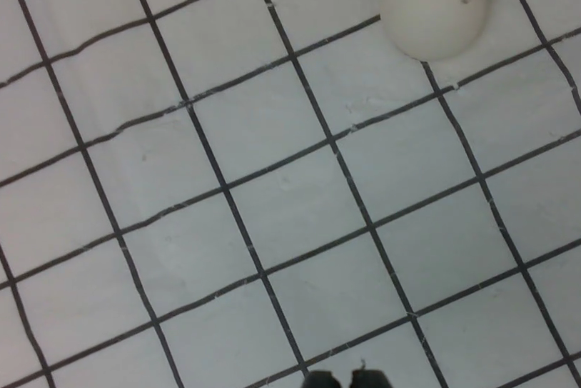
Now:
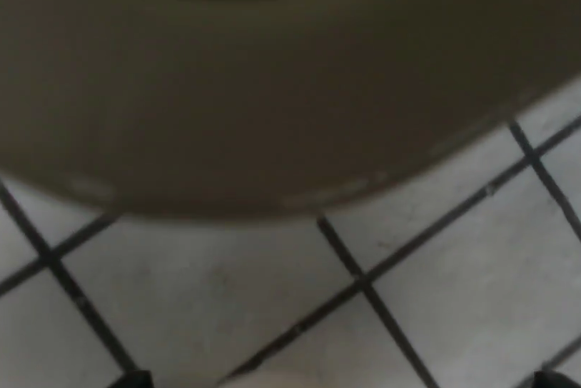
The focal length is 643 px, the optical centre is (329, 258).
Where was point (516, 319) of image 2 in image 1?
[570, 19]
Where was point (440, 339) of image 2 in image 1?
[524, 21]
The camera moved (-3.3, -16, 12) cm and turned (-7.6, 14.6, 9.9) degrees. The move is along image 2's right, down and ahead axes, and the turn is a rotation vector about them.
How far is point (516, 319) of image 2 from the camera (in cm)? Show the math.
In image 1: (570, 19)
Lens distortion: small
Corrected for the turn = (570, 19) rotated by (7.6, -14.6, -9.9) degrees = (354, -93)
Disparity in y = -93 − 319 = -412 px
Pixels from centre = -93 − 258 = -351 px
Depth = (focal length × move down − pixels from centre × move ahead) ÷ disparity = (643 × (-16) − (-351) × 12) ÷ (-412) = (-10288 − (-4212)) ÷ (-412) = -6076 ÷ (-412) = 14.7 cm
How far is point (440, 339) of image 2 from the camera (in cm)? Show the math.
In image 1: (524, 21)
Lens distortion: small
Corrected for the turn = (524, 21) rotated by (7.6, -14.6, -9.9) degrees = (310, -88)
Disparity in y = -88 − 339 = -427 px
Pixels from centre = -88 − 258 = -346 px
Depth = (focal length × move down − pixels from centre × move ahead) ÷ disparity = (643 × (-16) − (-346) × 12) ÷ (-427) = (-10288 − (-4152)) ÷ (-427) = -6136 ÷ (-427) = 14.4 cm
